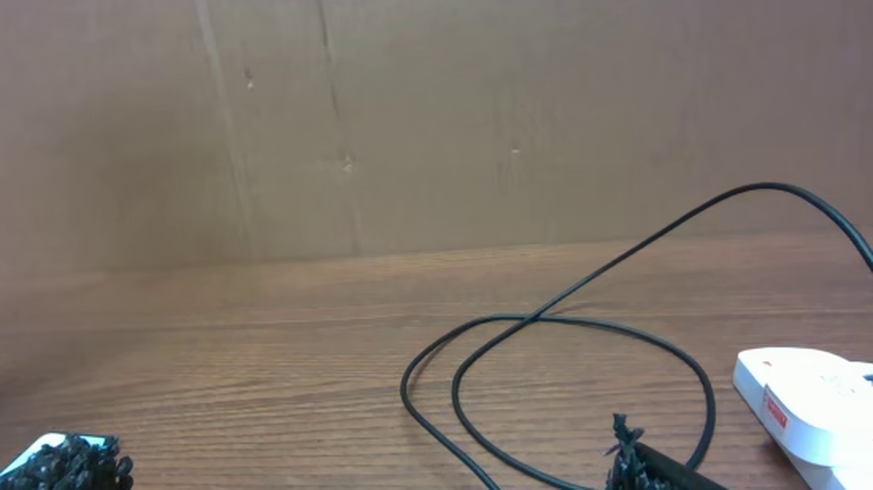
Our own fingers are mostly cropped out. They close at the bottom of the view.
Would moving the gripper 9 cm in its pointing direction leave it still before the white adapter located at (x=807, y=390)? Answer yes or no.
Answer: Yes
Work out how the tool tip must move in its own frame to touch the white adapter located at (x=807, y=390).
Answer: Right 22.7 cm, then down 9.0 cm, then forward 14.4 cm
